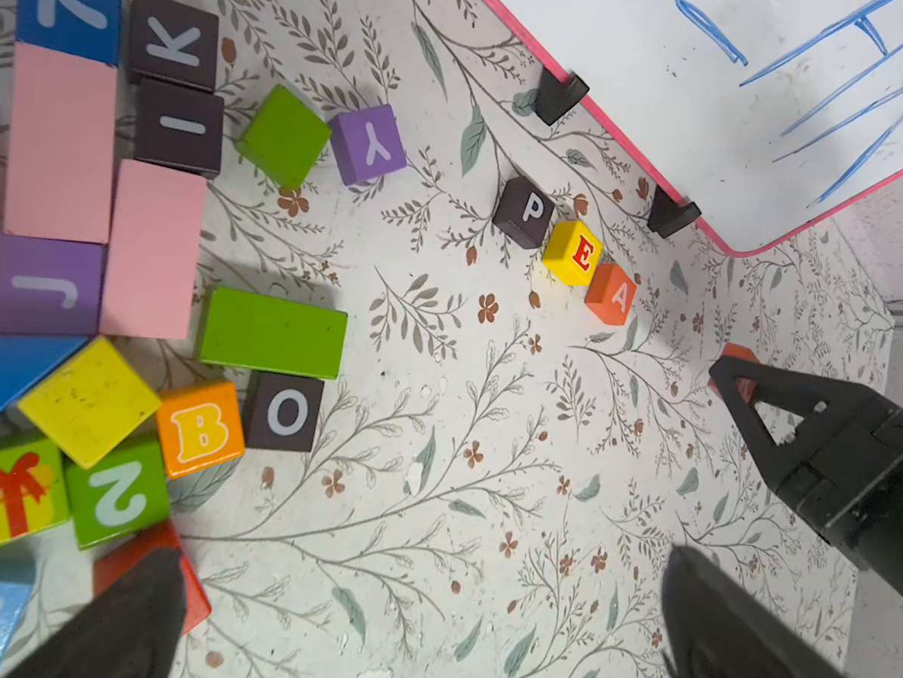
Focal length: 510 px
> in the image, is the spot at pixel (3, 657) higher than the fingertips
No.
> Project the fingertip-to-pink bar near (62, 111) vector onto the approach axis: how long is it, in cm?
~11.8 cm.
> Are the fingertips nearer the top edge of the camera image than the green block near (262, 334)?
No.
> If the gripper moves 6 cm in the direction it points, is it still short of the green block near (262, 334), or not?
Yes.
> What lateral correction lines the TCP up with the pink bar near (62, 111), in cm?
12.8 cm left.
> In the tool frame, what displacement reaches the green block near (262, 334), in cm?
7.3 cm left; 2.4 cm down; 11.9 cm forward.
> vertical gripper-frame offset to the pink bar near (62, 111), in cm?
6.0 cm up.
